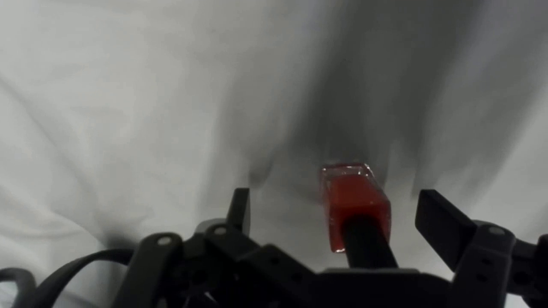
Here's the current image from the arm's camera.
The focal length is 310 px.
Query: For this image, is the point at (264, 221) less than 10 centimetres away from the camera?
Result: no
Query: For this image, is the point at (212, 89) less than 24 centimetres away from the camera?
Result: yes
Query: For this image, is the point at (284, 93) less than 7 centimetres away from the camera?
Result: no
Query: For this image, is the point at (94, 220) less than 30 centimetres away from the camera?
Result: yes
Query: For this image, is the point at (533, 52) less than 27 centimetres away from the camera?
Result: yes
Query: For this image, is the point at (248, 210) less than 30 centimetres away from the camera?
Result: yes
